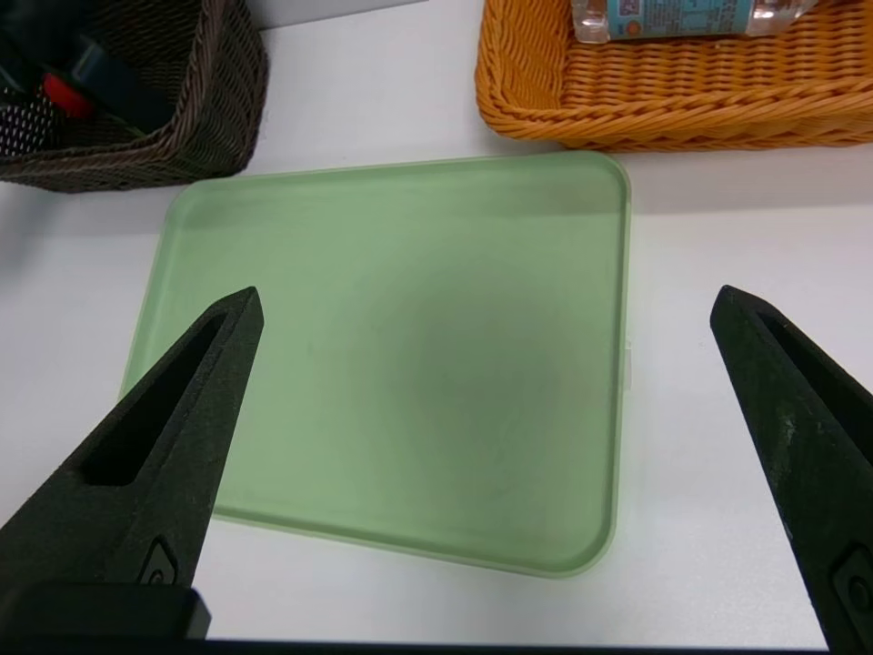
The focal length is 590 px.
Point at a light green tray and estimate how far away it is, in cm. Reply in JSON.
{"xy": [426, 442], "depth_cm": 38.4}
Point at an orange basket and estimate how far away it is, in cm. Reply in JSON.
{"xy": [677, 103], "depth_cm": 30.1}
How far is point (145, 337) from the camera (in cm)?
49.5
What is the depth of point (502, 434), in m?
0.369
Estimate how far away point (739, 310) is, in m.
0.107
